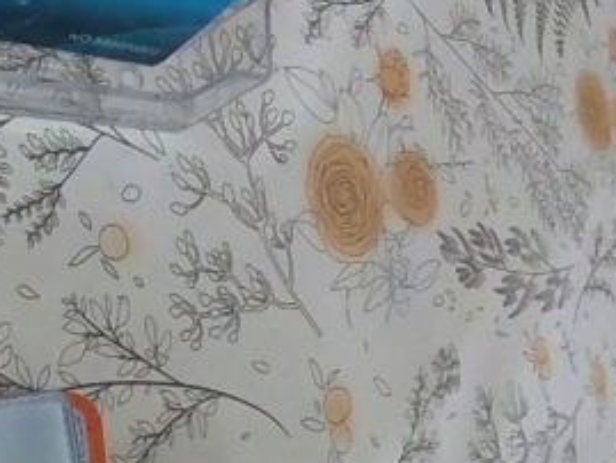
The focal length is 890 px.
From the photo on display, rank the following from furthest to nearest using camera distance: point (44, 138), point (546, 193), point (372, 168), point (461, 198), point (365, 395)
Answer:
point (546, 193) → point (461, 198) → point (372, 168) → point (365, 395) → point (44, 138)

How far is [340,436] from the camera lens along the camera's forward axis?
0.27 m

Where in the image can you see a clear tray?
(35,79)

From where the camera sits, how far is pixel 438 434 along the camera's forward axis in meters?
0.31

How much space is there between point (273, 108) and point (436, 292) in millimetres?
97

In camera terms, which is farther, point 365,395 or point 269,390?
point 365,395

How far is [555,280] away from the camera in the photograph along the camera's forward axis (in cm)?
39.9

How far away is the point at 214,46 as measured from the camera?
9.75 inches

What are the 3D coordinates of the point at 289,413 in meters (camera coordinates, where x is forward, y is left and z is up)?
(0.251, 0.005, -0.051)

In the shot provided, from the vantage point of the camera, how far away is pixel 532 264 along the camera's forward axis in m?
0.38

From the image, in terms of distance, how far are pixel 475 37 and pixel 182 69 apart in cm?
17.2

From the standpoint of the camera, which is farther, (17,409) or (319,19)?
(319,19)

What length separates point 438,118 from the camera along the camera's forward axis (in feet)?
1.11

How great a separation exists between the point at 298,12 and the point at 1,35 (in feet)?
0.38

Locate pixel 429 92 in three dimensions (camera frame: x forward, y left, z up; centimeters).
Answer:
(33.6, -4.3, 5.0)

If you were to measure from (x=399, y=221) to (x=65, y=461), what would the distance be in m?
0.18

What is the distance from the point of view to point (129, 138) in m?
0.22

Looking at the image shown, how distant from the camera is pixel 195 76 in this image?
0.24m
